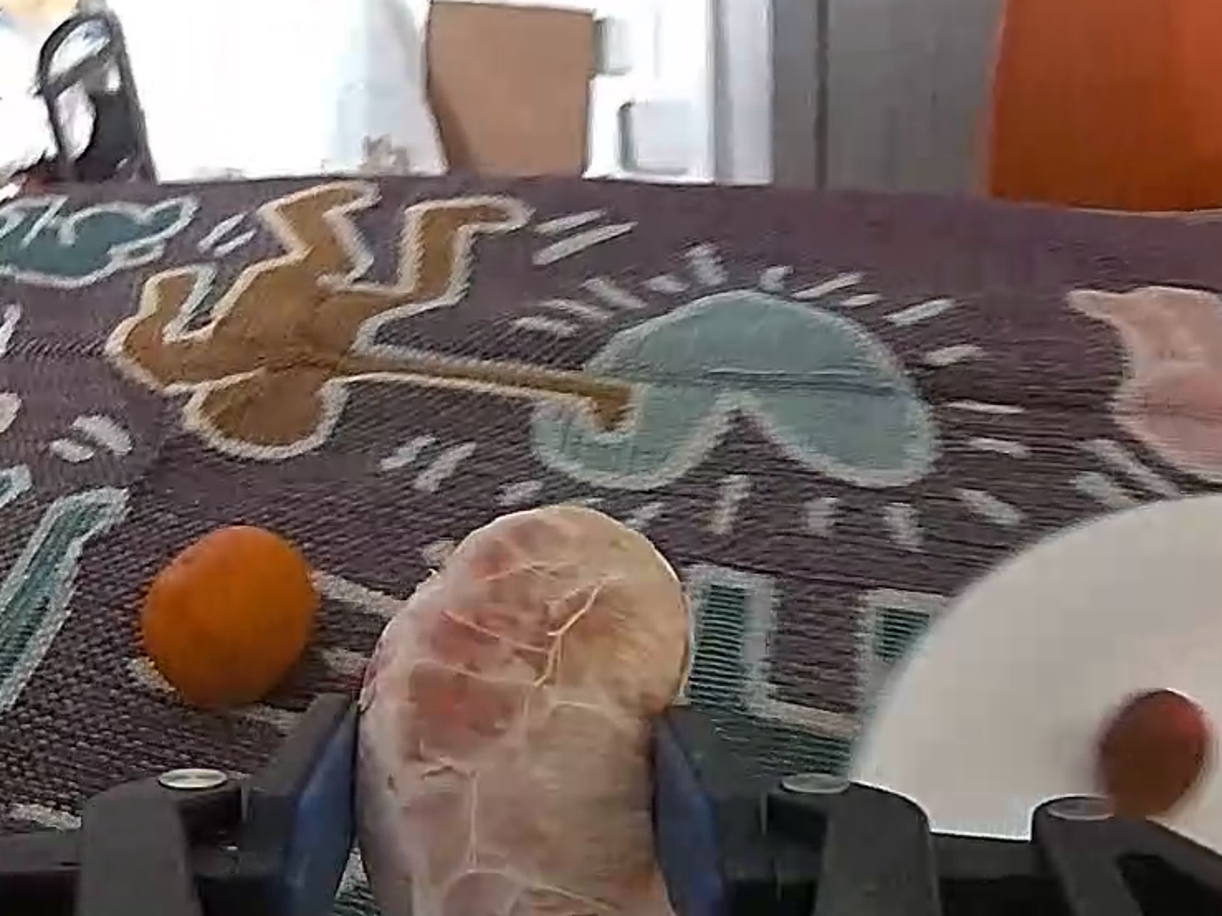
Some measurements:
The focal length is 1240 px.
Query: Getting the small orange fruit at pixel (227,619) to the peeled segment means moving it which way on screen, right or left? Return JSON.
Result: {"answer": "right"}
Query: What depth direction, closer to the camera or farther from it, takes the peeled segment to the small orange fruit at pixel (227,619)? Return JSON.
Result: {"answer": "farther"}
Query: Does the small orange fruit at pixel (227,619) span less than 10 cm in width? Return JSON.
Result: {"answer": true}
